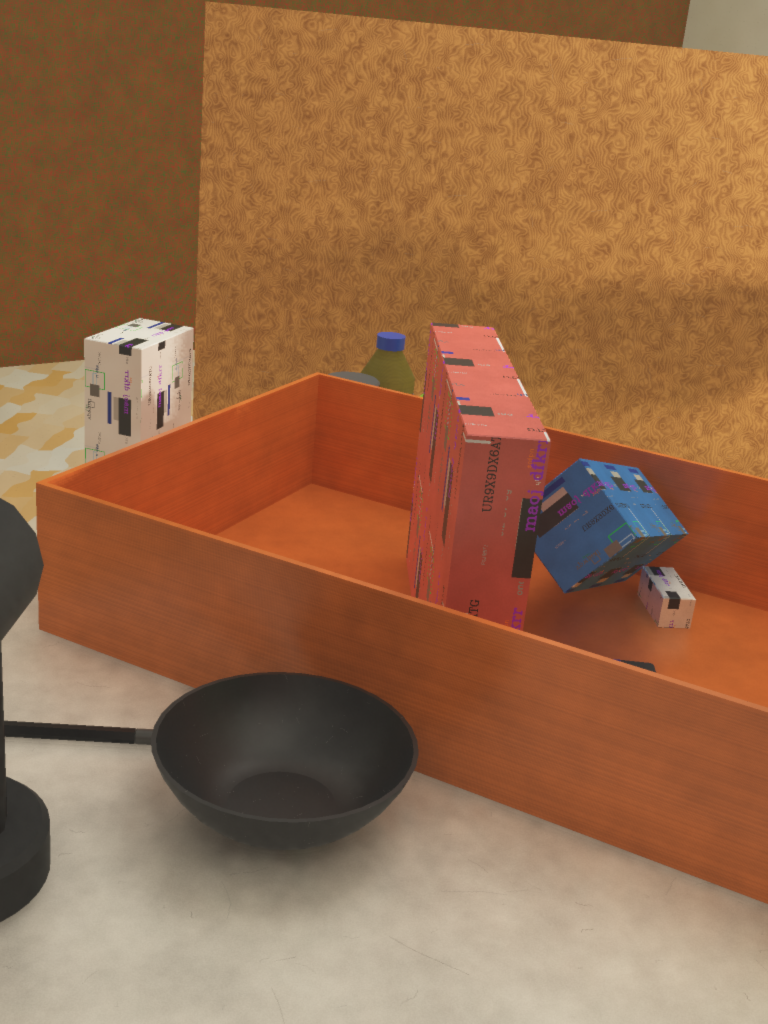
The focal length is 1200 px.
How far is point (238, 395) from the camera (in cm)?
156.1
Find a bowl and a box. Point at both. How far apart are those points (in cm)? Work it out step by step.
Bowl: at (283, 757), depth: about 77.9 cm
Box: at (475, 479), depth: about 75.1 cm
Gap across the image: about 21.7 cm
Depth gap = 77.9 - 75.1 = 2.8 cm
Straight-line distance = sqrt(gap across the image^2 + depth gap^2) = sqrt(21.7^2 + 2.8^2) = 21.9 cm
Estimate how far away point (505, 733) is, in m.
0.745
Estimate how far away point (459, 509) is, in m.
0.759
